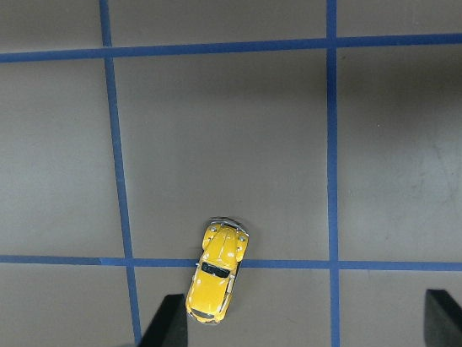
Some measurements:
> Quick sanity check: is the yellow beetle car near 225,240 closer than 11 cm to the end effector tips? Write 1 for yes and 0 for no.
0
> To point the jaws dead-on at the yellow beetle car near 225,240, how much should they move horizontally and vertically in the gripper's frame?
left 6.5 cm, down 5.4 cm
